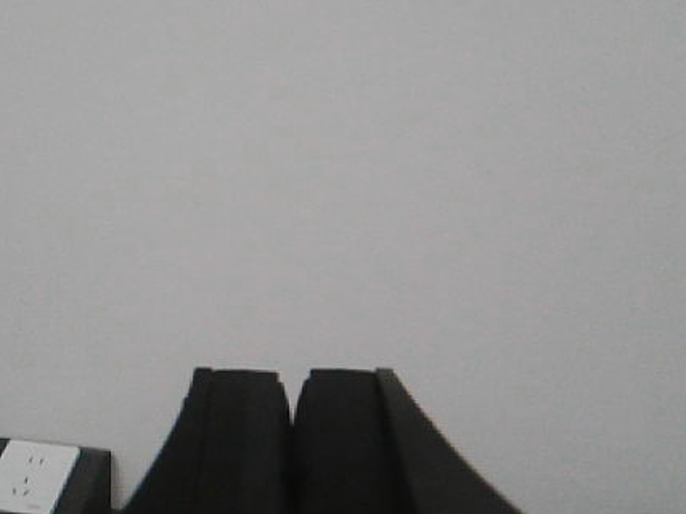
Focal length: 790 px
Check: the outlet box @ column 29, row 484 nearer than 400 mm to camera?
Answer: nope
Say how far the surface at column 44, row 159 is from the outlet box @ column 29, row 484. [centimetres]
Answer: roughly 35.1 cm
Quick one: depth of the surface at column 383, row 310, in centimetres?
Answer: roughly 83.3 cm
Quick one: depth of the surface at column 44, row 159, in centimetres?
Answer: roughly 84.3 cm
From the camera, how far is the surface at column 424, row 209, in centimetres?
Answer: roughly 80.6 cm
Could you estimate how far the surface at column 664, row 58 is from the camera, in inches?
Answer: roughly 29.2 in
